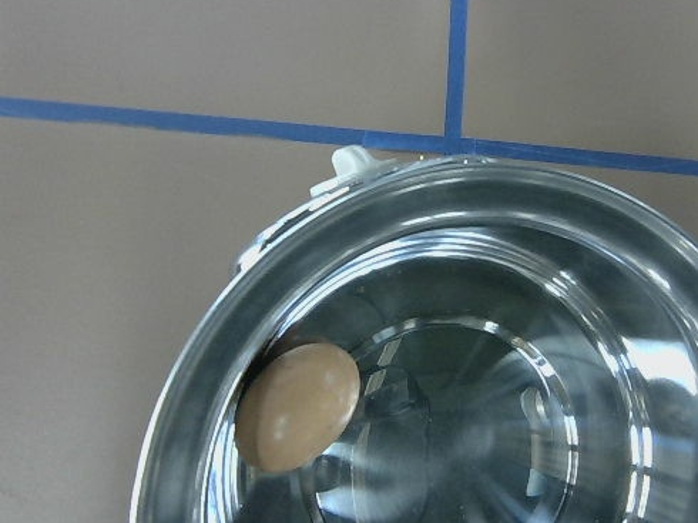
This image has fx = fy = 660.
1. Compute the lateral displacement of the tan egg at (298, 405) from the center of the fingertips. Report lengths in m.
left 0.07 m
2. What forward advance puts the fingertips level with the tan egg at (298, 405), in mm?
109 mm
